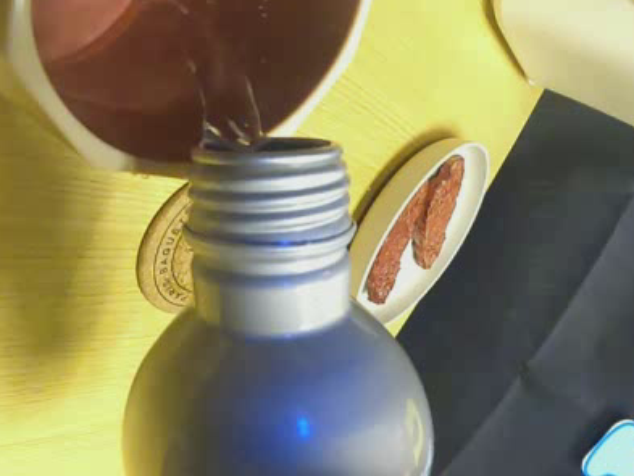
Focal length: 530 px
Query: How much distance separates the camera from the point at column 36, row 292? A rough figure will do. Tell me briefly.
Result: That's 208 mm.
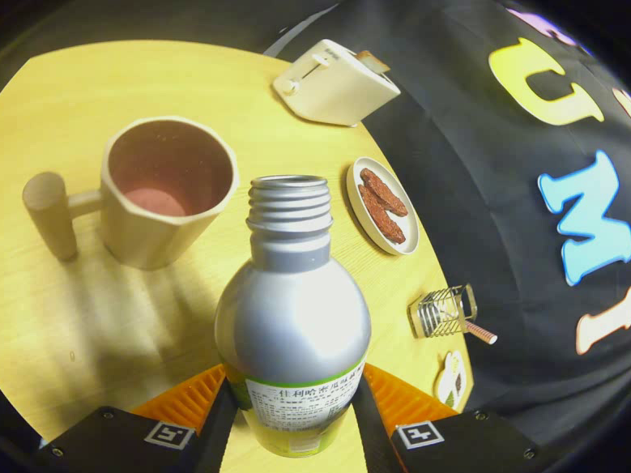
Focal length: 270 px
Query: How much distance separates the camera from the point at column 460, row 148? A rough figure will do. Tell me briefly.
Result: That's 591 mm.
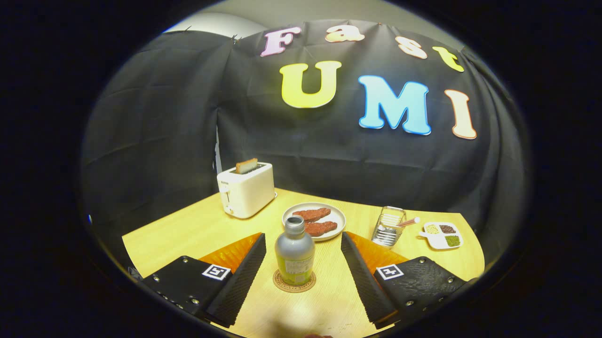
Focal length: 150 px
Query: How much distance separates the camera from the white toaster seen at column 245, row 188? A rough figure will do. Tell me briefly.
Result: That's 475 mm.
